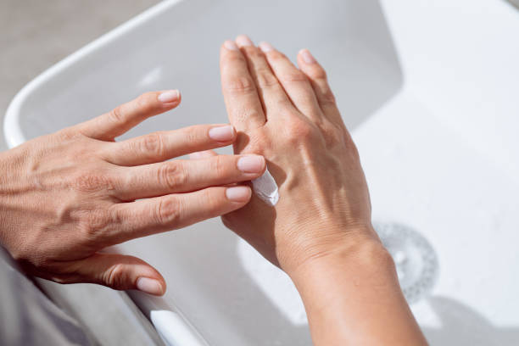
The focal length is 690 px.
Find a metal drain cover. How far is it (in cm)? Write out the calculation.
Position in the image: (410, 259)
Endpoints: (392, 223), (427, 294)
Size in the image = √((427 − 392)² + (294 − 223)²) = 79 px
Physical size ≈ 6.5 cm
Distance = focal length × physical size / size in the image = 690 × 6.5 / 79 = 56.8 cm
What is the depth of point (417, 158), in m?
0.612
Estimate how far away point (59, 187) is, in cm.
44.0
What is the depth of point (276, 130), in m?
0.470
